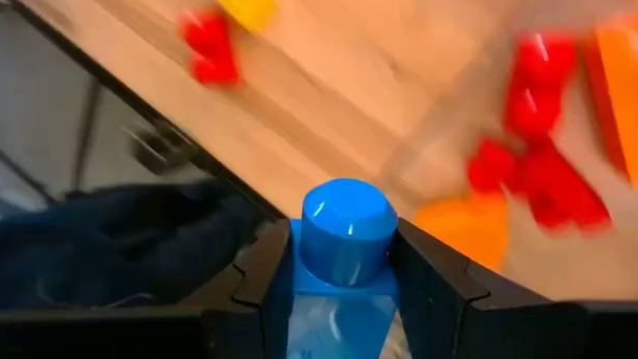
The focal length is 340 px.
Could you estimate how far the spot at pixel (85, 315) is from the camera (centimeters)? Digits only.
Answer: 3.5
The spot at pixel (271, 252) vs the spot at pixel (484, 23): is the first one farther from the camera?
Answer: No
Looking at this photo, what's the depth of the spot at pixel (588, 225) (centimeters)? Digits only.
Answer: 22.8
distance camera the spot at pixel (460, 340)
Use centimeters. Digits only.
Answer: 6.3
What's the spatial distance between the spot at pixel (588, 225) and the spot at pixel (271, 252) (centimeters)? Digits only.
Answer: 24.1
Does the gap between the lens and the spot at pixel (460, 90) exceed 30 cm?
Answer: No
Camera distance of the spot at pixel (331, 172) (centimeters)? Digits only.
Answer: 32.6
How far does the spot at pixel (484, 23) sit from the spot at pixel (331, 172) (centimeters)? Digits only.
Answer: 17.0
